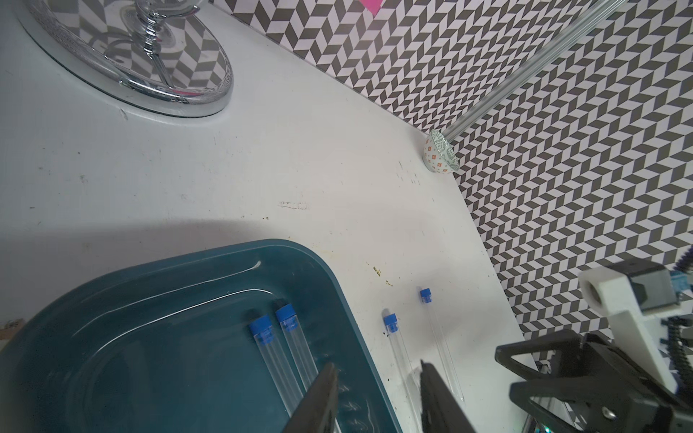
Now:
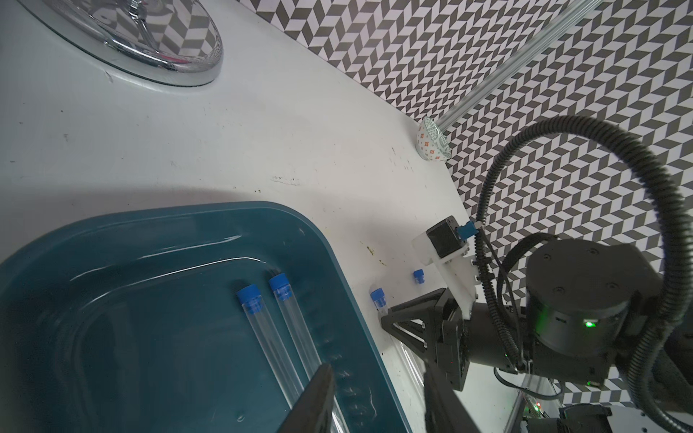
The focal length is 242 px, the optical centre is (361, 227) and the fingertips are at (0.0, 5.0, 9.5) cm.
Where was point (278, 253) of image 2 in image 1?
[286, 283]
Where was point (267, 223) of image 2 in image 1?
[276, 258]
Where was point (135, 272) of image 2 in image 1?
[147, 313]
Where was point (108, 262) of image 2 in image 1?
[122, 305]
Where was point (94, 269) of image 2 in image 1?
[107, 312]
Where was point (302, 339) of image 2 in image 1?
[307, 369]
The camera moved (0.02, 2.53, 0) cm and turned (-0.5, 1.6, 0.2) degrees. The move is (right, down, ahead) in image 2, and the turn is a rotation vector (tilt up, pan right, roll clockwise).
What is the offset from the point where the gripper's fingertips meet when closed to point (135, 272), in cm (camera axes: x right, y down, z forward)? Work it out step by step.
Same point in image 1: (147, 313)
Lens distortion: small, but non-square pixels can throw off triangulation
Estimated depth ~ 15.9 cm
Right of the camera ~ -15.0 cm
Down from the camera ~ 2.8 cm
Offset = (right, down, depth) - fingertips = (-15.0, 2.8, 15.9) - (0.0, 5.0, 9.5) = (-15.0, -2.2, 6.4) cm
Would the fingertips close on that exact spot? no
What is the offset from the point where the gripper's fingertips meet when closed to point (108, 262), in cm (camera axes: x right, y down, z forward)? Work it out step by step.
Same point in image 1: (122, 305)
Lens distortion: small
With the camera's turn undone = (122, 305) rotated by (0.5, -1.6, -0.2) degrees = (109, 306)
Parallax in y = 306 - 262 = 44 px
Pixels from centre = 306 - 227 = 79 px
Depth = (focal length * move down - pixels from centre * move ahead) / parallax = (242 * 2.53 - 79 * 0) / 44 = (612.26 - 0) / 44 = 612.26 / 44 = 13.9 cm
Right of the camera ~ -14.6 cm
Down from the camera ~ 1.8 cm
Offset = (right, down, depth) - fingertips = (-14.6, 1.8, 13.9) - (0.0, 5.0, 9.5) = (-14.6, -3.2, 4.4) cm
Would the fingertips close on that exact spot? no
